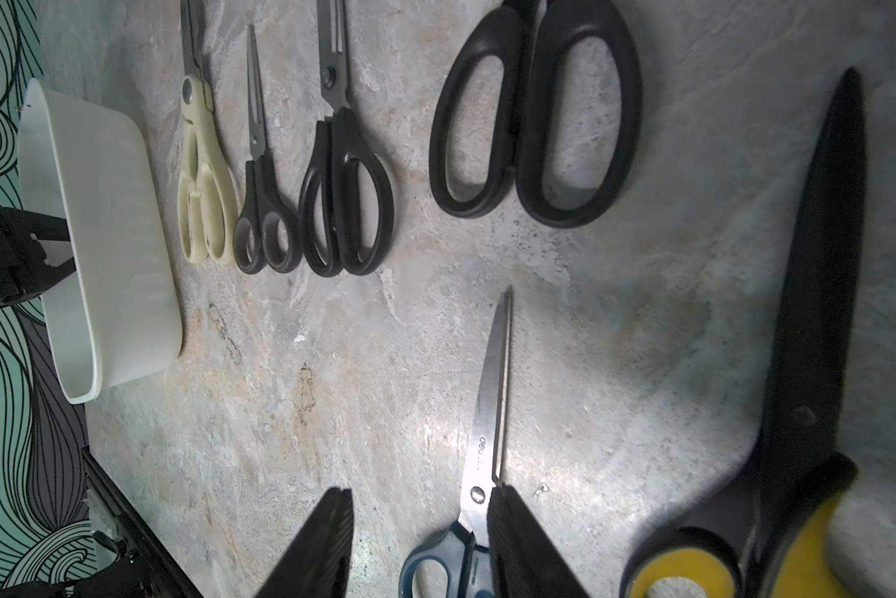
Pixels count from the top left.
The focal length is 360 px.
Between the small black scissors at (582,15) and the blue-handled scissors at (459,548), the end-of-arm tool is nearest to the blue-handled scissors.
The yellow-black scissors at (745,546) lies to the gripper's right.
For the jaws to point directly at the yellow-black scissors at (745,546), the camera frame direction is down.
